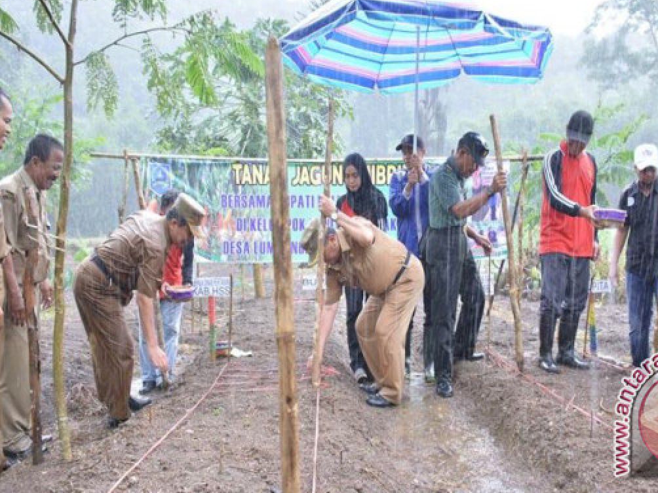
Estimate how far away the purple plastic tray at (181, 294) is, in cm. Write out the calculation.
Edges: (166, 293), (193, 293)
Physical size ≈ 22.4 cm
Size in pixels = 193 − 166 = 27 px
Focal length ≈ 620 px
Depth = focal length × physical size ÷ size in pixels = 620 × 22.4 ÷ 27 = 514.4 cm
